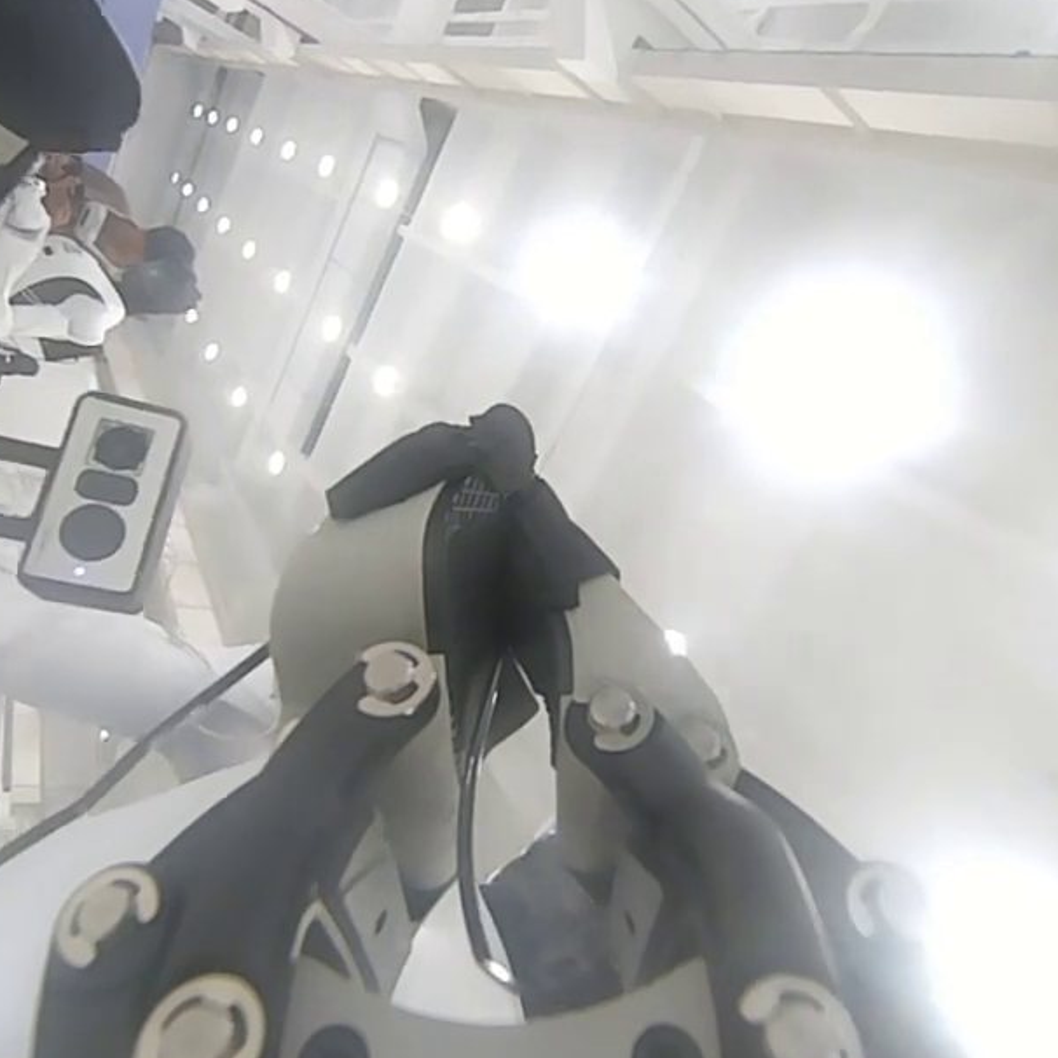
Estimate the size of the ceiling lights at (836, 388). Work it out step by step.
Real span ≈ 113.7 cm
Endpoints: (801, 282), (864, 473)
Span in the image = √((864 − 801)² + (473 − 282)²) = 201 px
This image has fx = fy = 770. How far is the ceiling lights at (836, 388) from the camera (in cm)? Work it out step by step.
Depth = focal length × real span / span in the image = 770 × 113.7 / 201 = 435.6 cm
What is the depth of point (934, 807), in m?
3.543
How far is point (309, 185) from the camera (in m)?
7.274
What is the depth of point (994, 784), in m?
3.420
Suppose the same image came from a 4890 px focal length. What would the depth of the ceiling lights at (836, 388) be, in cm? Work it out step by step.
Depth = focal length × real span / span in the image = 4890 × 113.7 / 201 = 2766.1 cm
